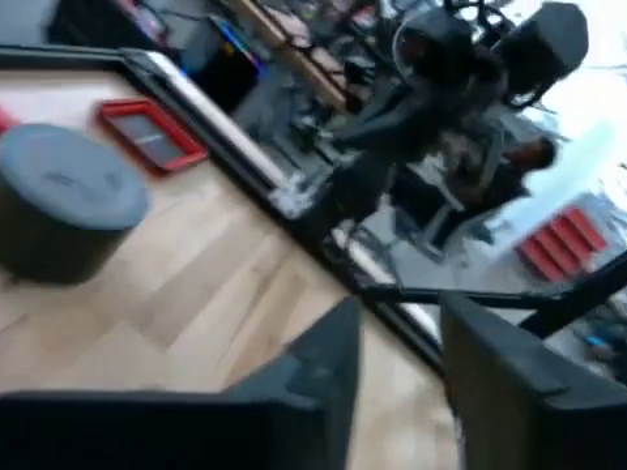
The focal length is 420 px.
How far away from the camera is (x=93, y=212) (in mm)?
322

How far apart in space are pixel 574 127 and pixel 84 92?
5.226 m

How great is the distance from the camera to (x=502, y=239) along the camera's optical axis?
198.59 inches

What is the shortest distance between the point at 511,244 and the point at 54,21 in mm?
4829

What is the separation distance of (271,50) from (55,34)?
3.147 feet

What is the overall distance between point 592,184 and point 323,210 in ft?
16.621

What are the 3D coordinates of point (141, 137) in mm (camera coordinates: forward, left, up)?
(565, 218, 125)

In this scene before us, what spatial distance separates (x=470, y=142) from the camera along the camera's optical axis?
0.335 m

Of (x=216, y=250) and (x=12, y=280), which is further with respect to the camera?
(x=216, y=250)

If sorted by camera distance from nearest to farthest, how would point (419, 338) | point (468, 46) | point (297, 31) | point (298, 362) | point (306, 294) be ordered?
point (298, 362) → point (468, 46) → point (306, 294) → point (419, 338) → point (297, 31)

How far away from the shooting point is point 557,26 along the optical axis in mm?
332

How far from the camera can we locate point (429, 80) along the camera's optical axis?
1.183ft

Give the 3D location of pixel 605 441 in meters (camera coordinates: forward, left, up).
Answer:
(0.040, -0.030, -0.021)

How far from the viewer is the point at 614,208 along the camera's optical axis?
14.755 feet

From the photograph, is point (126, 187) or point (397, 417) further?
point (397, 417)

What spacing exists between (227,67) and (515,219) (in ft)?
13.081

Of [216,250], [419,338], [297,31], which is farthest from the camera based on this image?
[297,31]

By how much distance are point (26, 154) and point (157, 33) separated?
6.354 ft

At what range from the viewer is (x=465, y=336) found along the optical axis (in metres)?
0.078

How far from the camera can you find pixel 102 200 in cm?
33.6

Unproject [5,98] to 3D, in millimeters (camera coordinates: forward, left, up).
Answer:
(454, 306, 137)

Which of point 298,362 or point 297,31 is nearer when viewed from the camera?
point 298,362

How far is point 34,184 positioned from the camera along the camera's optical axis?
0.300 m
